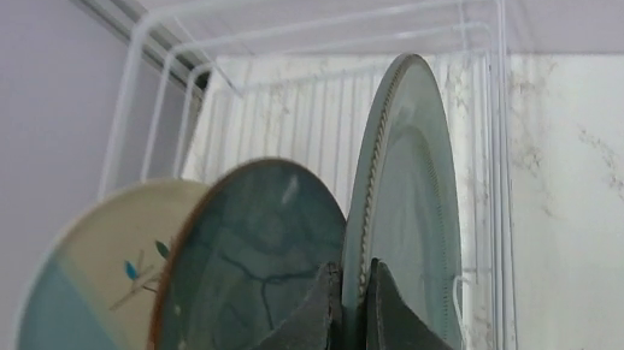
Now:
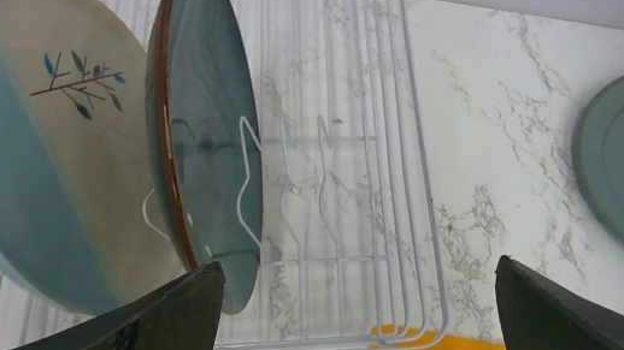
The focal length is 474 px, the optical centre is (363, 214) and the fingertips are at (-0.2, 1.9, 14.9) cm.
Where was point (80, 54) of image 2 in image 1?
[164, 240]
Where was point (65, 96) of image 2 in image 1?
[148, 292]
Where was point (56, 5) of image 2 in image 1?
[137, 206]
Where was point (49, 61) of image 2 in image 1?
[131, 266]
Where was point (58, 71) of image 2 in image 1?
[140, 270]
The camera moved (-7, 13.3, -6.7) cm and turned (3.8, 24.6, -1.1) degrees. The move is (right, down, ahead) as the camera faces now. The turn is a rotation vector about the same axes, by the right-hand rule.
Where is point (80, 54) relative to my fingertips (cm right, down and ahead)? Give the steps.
Same point in image 1: (164, 240)
Lens distortion: small
With the camera's turn undone = (164, 240) rotated by (-3.8, -24.6, 1.1) degrees = (-156, 280)
Disparity in x = -156 - 80 = -236 px
Pixels from centre = -156 - 363 = -519 px
Depth = (focal length * move right - pixels from centre * move ahead) / disparity = (474 * (-7) - (-519) * (-6.7)) / (-236) = (-3318 - 3477.3) / (-236) = -6795.3 / (-236) = 28.8 cm
Right of the camera ~ -17.5 cm
Down from the camera ~ -9.9 cm
Offset = (right, down, depth) - fingertips = (-17.5, -9.9, 28.8) - (-0.2, 1.9, 14.9) = (-17.3, -11.8, 13.9) cm
Would closing now pinch that exact spot? no
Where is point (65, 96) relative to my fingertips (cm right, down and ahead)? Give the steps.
Same point in image 1: (148, 292)
Lens distortion: small
With the camera's turn undone = (148, 292) rotated by (-3.8, -24.6, 1.1) degrees = (-193, 354)
Disparity in x = -193 - 65 = -258 px
Pixels from centre = -193 - 363 = -556 px
Depth = (focal length * move right - pixels from centre * move ahead) / disparity = (474 * (-7) - (-556) * (-6.7)) / (-258) = (-3318 - 3725.2) / (-258) = -7043.2 / (-258) = 27.3 cm
Right of the camera ~ -17.4 cm
Down from the camera ~ -6.9 cm
Offset = (right, down, depth) - fingertips = (-17.4, -6.9, 27.3) - (-0.2, 1.9, 14.9) = (-17.2, -8.8, 12.4) cm
Would closing now pinch that exact spot? no
